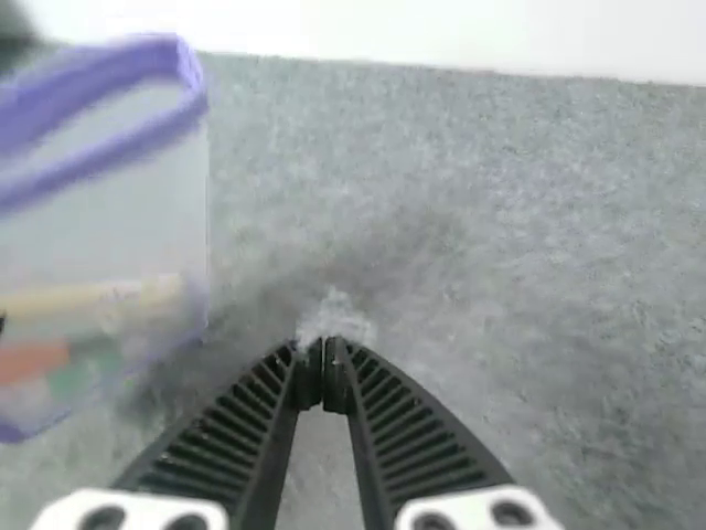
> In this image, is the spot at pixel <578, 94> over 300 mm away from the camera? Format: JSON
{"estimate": true}
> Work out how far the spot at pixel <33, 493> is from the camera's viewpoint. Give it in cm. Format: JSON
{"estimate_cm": 32.0}
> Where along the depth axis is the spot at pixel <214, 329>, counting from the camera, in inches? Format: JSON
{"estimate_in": 14.6}
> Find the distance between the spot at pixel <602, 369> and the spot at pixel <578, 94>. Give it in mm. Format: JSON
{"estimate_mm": 269}
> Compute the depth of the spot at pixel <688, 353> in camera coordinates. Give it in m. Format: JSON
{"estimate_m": 0.320}
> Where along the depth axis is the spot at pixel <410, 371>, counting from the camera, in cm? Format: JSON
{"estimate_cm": 33.5}
